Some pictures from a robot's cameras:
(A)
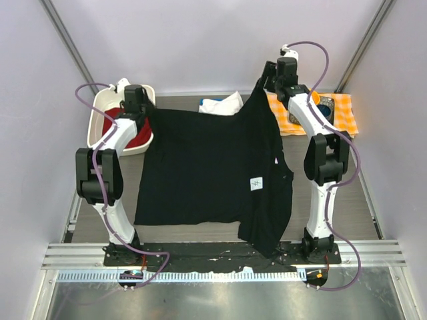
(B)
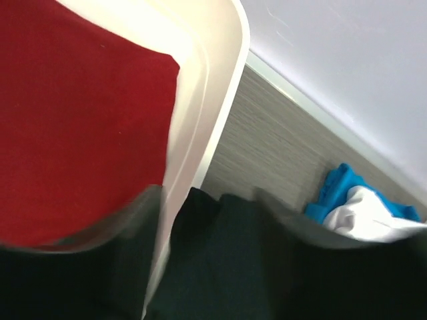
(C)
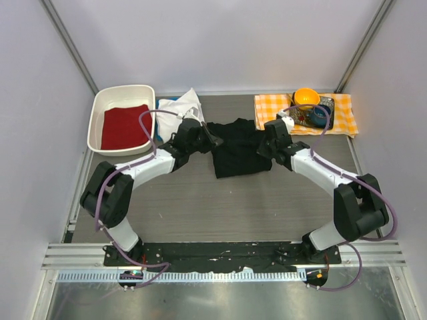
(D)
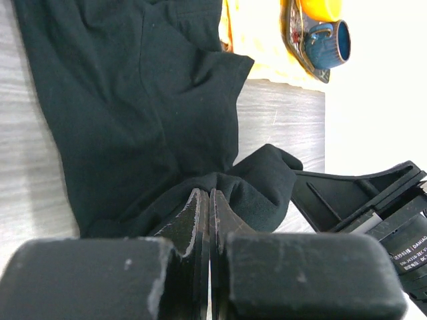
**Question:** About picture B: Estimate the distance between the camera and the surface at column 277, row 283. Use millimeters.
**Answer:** 96

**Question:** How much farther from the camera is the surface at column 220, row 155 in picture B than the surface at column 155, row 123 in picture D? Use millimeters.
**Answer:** 53

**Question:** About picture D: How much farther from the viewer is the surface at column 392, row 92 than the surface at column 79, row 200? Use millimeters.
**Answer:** 353

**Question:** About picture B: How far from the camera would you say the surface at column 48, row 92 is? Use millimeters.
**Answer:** 223

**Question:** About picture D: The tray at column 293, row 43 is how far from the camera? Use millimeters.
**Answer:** 440

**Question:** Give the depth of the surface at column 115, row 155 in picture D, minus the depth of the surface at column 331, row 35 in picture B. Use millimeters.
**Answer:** -52

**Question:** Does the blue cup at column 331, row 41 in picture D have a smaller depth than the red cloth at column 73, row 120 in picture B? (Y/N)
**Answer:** N

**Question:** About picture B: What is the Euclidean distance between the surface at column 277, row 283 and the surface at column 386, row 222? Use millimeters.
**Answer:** 320

